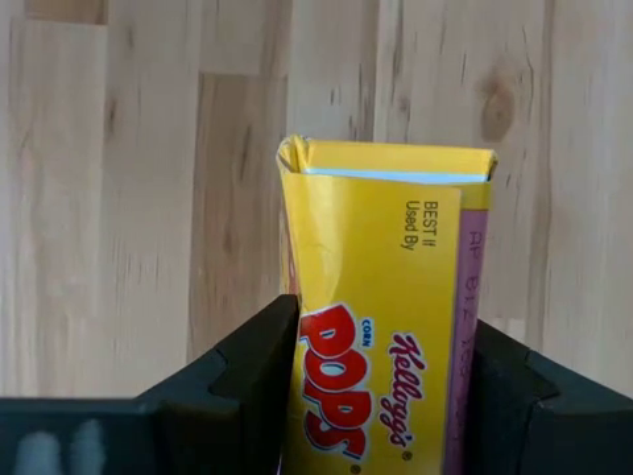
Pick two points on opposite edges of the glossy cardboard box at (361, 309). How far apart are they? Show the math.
Actual size ≈ 2.8 cm
Opposite edges: (298, 305), (476, 318)
Size in pixels = sqrt((476 - 298)^2 + (318 - 305)^2) = 178 px
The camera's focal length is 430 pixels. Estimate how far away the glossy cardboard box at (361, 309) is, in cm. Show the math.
Distance = focal length * actual size / size in pixels = 430 * 2.8 / 178 = 6.8 cm
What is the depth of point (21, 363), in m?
0.205
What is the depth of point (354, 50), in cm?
21.5
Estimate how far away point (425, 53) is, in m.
0.219
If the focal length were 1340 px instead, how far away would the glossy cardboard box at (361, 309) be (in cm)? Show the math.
Distance = focal length * actual size / size in pixels = 1340 * 2.8 / 178 = 21.1 cm
